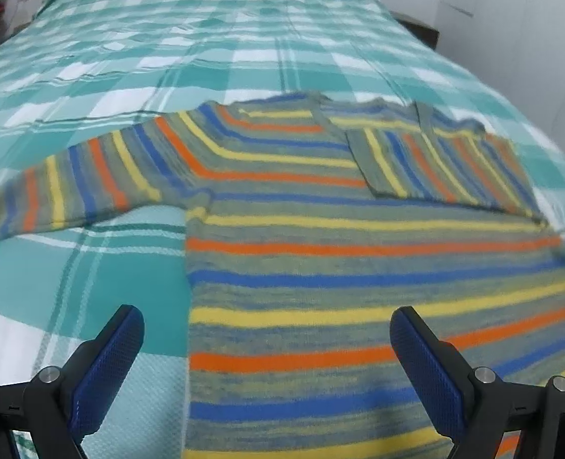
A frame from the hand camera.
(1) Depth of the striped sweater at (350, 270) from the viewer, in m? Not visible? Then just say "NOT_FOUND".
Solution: 0.20 meters.
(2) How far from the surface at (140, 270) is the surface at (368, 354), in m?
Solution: 0.15 meters.
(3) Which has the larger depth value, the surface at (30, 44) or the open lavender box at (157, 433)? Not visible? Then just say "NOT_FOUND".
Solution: NOT_FOUND
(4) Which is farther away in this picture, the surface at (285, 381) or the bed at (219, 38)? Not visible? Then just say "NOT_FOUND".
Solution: The bed at (219, 38).
